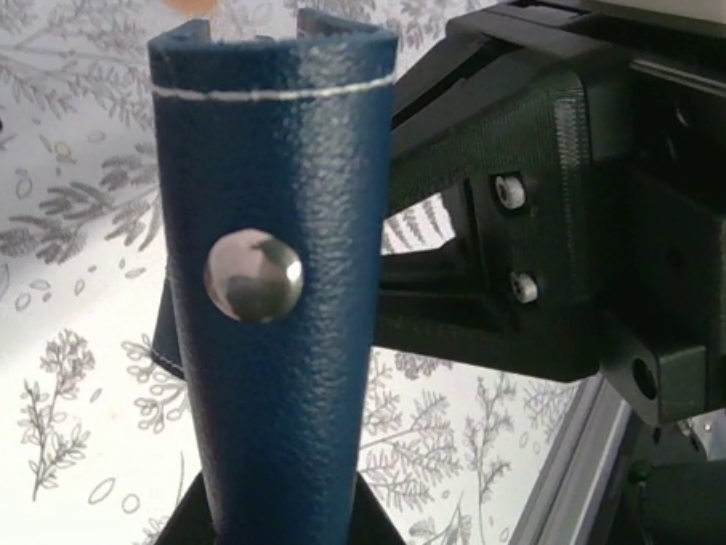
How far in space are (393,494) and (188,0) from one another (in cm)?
24.7

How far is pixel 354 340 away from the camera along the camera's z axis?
0.052m

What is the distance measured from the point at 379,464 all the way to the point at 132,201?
15.7 centimetres

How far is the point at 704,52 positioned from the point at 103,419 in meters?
0.200

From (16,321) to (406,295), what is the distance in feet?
0.455

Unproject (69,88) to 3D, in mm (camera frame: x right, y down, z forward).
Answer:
(-115, -72, 258)

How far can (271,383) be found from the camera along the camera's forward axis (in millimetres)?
50

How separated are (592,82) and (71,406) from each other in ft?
0.607

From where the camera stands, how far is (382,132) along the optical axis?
48mm

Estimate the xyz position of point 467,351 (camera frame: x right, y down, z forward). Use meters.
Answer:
(0.021, 0.017, 0.152)

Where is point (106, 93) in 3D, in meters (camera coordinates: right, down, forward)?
(-0.104, -0.073, 0.269)

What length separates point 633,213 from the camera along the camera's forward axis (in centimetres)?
13.5

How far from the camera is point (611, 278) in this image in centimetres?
14.2

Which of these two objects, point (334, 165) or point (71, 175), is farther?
point (71, 175)

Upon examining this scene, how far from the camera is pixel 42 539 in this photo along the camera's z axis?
0.204 meters

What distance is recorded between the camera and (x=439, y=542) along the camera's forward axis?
32.4 centimetres

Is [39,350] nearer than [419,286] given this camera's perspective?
No

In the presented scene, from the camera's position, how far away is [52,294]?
0.750ft

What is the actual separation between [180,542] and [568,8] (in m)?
0.140

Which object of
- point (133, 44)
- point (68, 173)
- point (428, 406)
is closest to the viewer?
point (68, 173)

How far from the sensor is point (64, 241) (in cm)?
23.8

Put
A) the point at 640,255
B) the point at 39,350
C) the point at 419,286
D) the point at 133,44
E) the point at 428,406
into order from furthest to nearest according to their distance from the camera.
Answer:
the point at 428,406 → the point at 133,44 → the point at 39,350 → the point at 419,286 → the point at 640,255

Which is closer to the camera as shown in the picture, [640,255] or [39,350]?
[640,255]
